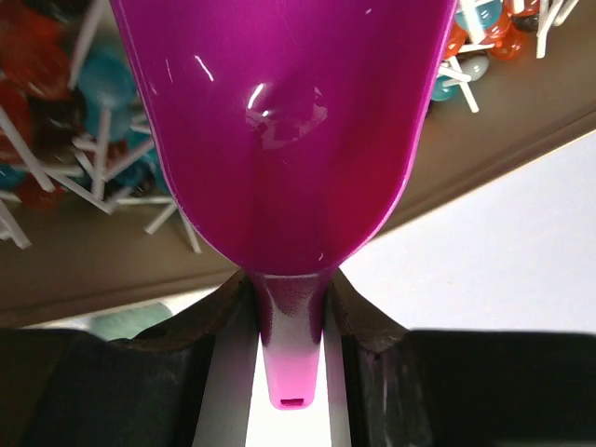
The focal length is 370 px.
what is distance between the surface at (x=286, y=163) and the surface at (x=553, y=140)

distance from the surface at (x=286, y=163) to the surface at (x=553, y=140) is roughly 0.12 m

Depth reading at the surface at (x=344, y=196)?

The range from the camera to the surface at (x=344, y=196) is 0.09 m.

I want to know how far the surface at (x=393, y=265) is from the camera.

The photo places the surface at (x=393, y=265) at a depth of 0.44 m.

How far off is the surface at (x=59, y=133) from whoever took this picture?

The surface at (x=59, y=133) lies at roughly 0.10 m from the camera.

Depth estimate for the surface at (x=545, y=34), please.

The surface at (x=545, y=34) has a depth from the camera of 0.13 m.

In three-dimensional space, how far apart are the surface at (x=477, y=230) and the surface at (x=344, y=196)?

A straight line from the surface at (x=477, y=230) to the surface at (x=344, y=196) would be 0.35 m long.

